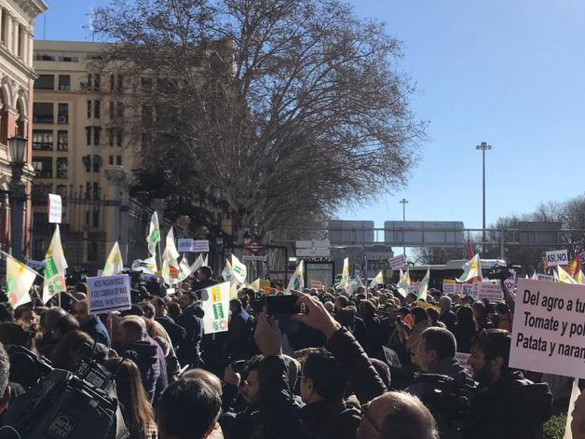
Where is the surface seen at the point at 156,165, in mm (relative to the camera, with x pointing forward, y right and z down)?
(42233, -6320, -2518)

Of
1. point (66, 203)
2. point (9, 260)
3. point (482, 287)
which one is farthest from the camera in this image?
point (66, 203)

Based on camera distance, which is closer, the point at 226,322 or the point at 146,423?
the point at 146,423

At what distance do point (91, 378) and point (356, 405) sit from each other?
2.05 m

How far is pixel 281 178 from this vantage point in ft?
124

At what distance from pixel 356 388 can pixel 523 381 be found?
96cm

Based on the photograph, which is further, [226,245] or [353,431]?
[226,245]

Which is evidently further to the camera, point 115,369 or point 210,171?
point 210,171

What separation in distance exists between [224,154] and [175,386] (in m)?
34.1

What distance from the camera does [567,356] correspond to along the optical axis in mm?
4943

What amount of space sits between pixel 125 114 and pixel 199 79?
6.40 m

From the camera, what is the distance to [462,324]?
492 inches

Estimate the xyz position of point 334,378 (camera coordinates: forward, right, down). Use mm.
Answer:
(4583, 217, 816)

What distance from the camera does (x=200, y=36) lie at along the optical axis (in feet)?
118

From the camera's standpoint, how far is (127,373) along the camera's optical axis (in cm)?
468

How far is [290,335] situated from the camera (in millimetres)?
12511

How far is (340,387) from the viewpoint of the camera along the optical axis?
4589mm

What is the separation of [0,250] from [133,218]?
27.2 ft

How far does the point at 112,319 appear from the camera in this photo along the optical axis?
9582mm

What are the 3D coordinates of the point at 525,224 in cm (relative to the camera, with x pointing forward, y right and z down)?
(4824, 1261, 25)

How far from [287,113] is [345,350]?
32805 mm

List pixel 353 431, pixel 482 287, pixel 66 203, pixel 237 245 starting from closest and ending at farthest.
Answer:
pixel 353 431 → pixel 482 287 → pixel 66 203 → pixel 237 245

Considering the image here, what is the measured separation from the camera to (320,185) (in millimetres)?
37900
